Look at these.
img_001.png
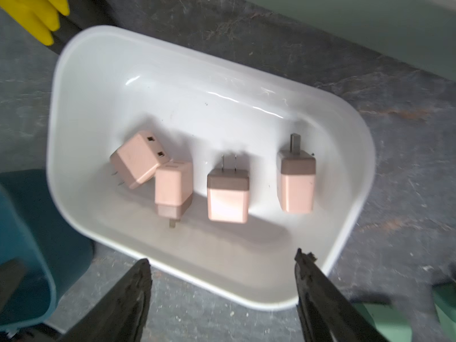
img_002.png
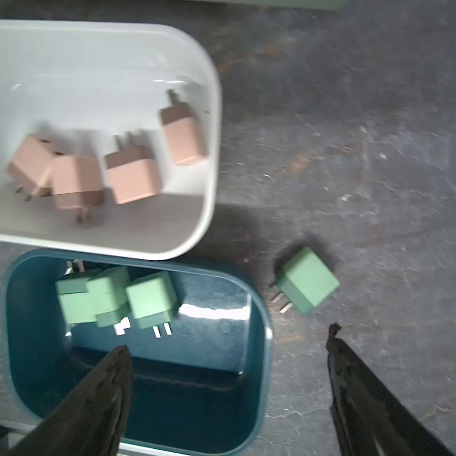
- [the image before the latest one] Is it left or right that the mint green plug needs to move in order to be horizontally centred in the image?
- left
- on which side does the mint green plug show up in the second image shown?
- right
